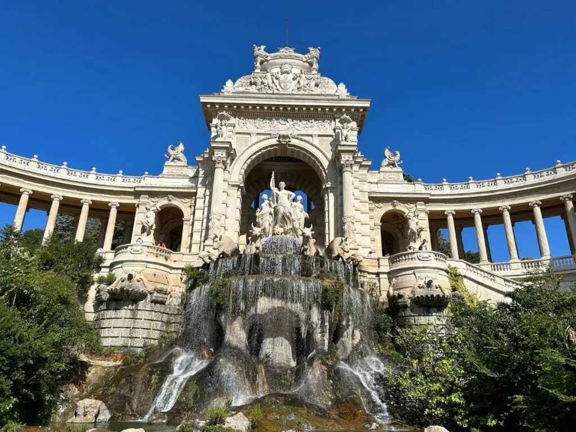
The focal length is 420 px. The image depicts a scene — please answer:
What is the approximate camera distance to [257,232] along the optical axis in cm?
2648

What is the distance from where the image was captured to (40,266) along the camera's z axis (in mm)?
23625

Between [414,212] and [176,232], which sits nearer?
[414,212]

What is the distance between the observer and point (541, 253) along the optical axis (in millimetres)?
34750

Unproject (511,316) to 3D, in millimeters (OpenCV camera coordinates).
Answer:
(7868, 3553, 14703)

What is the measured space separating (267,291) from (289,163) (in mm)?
22022

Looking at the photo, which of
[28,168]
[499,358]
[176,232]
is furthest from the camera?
[176,232]

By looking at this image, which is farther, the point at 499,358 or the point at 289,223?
the point at 289,223

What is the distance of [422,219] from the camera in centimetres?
3750

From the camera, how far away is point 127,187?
3847cm

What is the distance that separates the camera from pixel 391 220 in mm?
40844

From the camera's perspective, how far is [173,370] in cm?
1677

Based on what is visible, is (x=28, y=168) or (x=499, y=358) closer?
(x=499, y=358)

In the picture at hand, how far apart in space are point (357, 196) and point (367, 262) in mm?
7104

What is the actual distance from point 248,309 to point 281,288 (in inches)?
66.3

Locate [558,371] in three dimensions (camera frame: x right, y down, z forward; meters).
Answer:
(6.57, 3.77, 10.13)

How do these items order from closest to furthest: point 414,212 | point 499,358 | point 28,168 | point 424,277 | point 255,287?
point 499,358 → point 255,287 → point 424,277 → point 414,212 → point 28,168

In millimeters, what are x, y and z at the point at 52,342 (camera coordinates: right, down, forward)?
(-7884, 4219, 13961)

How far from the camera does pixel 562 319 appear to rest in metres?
12.2

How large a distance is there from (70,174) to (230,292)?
27406mm

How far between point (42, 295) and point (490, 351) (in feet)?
52.8

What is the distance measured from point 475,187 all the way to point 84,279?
33.5 meters

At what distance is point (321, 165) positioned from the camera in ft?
108
